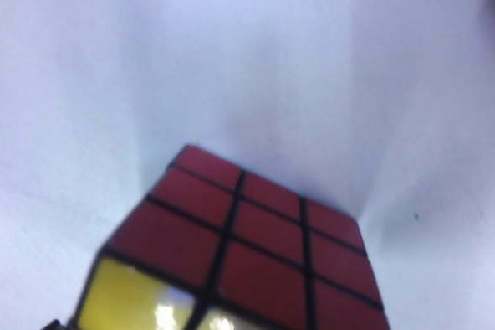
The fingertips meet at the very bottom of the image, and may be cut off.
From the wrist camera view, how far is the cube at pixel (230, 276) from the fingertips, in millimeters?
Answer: Distance is 27 millimeters.
